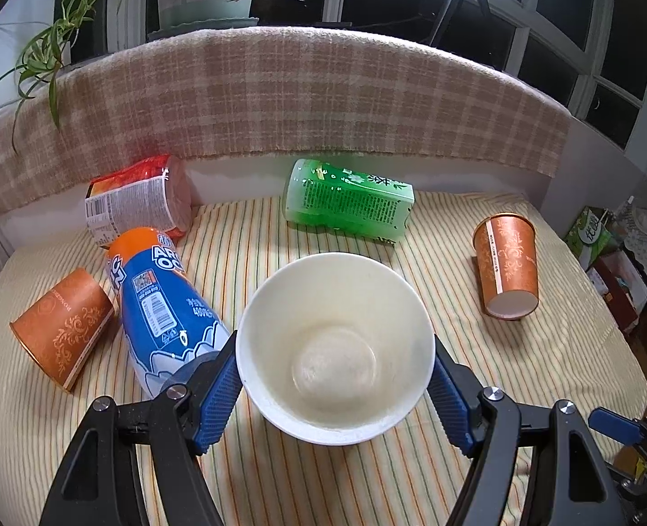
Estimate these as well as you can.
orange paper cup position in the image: (507, 268)
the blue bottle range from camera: 0.137 metres.
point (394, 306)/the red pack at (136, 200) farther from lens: The red pack at (136, 200).
